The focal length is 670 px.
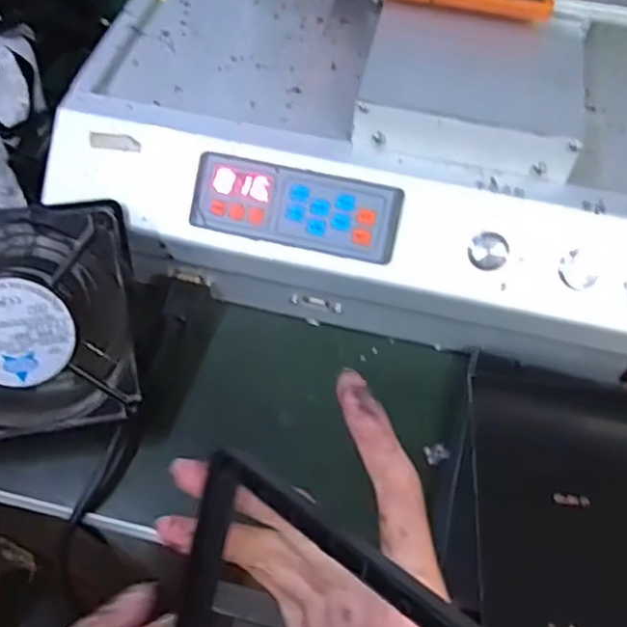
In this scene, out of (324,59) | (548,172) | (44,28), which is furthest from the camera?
(44,28)

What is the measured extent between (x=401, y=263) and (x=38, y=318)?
7.76 inches

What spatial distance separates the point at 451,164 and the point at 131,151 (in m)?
0.181

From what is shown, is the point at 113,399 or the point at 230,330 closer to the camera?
the point at 113,399

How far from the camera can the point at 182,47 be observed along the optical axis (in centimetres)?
41.3

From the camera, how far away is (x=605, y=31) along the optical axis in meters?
0.442

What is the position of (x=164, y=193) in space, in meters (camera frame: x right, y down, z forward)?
(-0.085, -0.069, 0.375)

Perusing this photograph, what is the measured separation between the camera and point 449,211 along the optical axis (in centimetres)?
36.0

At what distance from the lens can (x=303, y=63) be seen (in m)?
0.407

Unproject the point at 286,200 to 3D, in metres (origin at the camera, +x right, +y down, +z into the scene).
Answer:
(-0.015, -0.063, 0.367)

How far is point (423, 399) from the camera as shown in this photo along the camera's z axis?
0.427 meters

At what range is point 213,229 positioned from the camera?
0.373 meters

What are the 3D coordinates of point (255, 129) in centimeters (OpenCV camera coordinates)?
(-3.4, -10.6, 37.7)

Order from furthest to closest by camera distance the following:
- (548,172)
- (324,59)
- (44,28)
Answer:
1. (44,28)
2. (324,59)
3. (548,172)

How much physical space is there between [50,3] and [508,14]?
15.40 inches

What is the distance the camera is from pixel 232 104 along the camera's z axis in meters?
0.385

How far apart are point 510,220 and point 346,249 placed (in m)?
0.090

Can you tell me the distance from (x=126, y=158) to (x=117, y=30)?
10.4 cm

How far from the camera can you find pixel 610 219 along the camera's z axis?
0.354 meters

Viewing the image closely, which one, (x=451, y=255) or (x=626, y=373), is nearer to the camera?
(x=451, y=255)

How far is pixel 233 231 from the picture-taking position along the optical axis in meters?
0.372

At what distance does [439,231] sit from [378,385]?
115mm

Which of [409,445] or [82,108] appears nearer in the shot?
[82,108]
